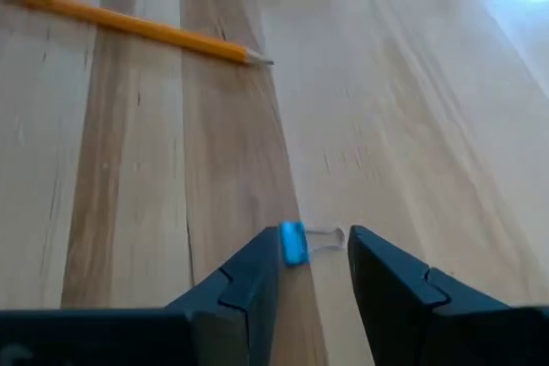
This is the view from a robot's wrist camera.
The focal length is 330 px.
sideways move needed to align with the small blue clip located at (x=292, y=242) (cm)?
Left: 0.9 cm
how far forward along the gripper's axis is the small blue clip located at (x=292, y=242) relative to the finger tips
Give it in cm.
1.2 cm
